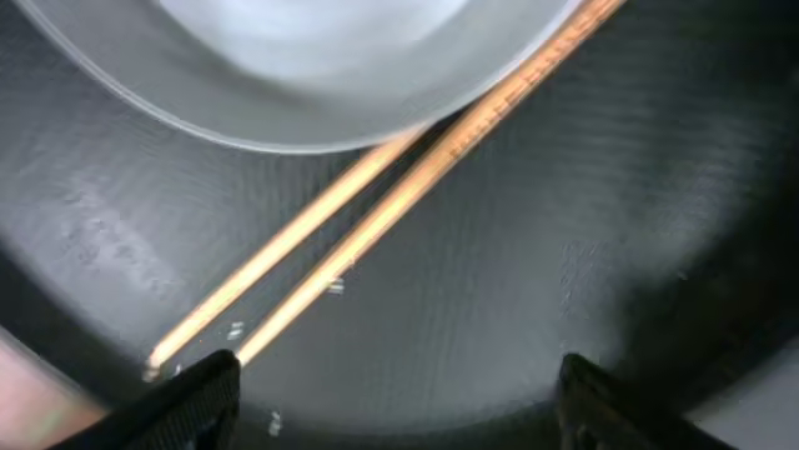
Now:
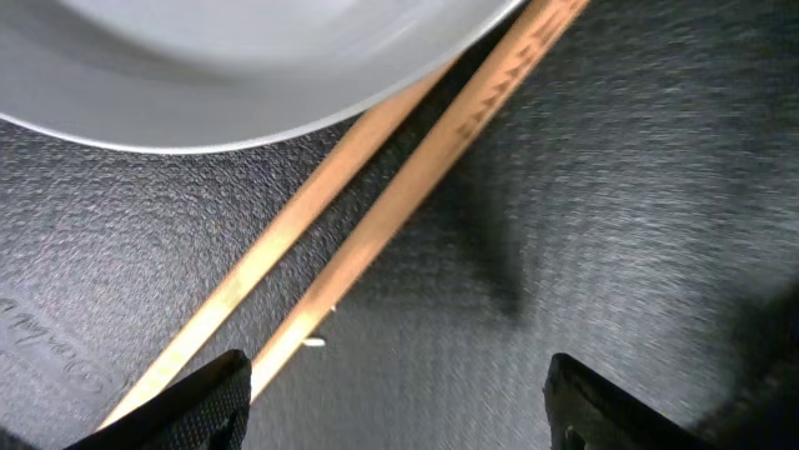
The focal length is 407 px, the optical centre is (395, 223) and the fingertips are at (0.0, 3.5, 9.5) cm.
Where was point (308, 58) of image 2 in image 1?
[347, 96]
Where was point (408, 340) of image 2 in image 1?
[404, 290]
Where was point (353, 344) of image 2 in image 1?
[363, 292]
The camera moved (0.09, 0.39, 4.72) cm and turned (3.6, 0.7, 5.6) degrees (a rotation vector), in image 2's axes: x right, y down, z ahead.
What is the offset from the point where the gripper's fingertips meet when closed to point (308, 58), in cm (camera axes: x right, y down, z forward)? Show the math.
In image 1: (347, 96)
Lens distortion: small
Corrected for the turn = (347, 96) rotated by (-3.6, -0.7, -5.6) degrees = (332, 129)
Parallax in y = 129 − 58 = 71 px
Pixels from centre = 129 − 223 = -94 px
Depth = (focal length × move down − pixels from centre × move ahead) / parallax = (407 × 0.39 − (-94) × 4.72) / 71 = (158.73 − (-443.68)) / 71 = 602.41 / 71 = 8.5 cm
Right of the camera = (x − centre x) × depth / focal length = (308 − 395) × 8.5 / 407 = -1.8 cm
Down from the camera = (y − centre y) × depth / focal length = (58 − 223) × 8.5 / 407 = -3.4 cm
Offset = (right, down, depth) − fingertips = (-1.8, -3.4, 8.5) − (0.0, 3.5, 9.5) = (-1.8, -6.9, -1.0) cm
Would closing now pinch that exact spot? no
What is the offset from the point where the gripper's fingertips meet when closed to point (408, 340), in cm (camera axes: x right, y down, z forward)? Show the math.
In image 1: (404, 290)
Lens distortion: small
Corrected for the turn = (404, 290) rotated by (-3.6, -0.7, -5.6) degrees = (407, 316)
Parallax in y = 316 − 340 = -24 px
Pixels from centre = 316 − 223 = 93 px
Depth = (focal length × move down − pixels from centre × move ahead) / parallax = (407 × 0.39 − 93 × 4.72) / (-24) = (158.73 − 438.96) / (-24) = -280.23 / (-24) = 11.7 cm
Right of the camera = (x − centre x) × depth / focal length = (408 − 395) × 11.7 / 407 = 0.4 cm
Down from the camera = (y − centre y) × depth / focal length = (340 − 223) × 11.7 / 407 = 3.4 cm
Offset = (right, down, depth) − fingertips = (0.4, 3.4, 11.7) − (0.0, 3.5, 9.5) = (0.4, -0.1, 2.2) cm
Would closing now pinch that exact spot? no
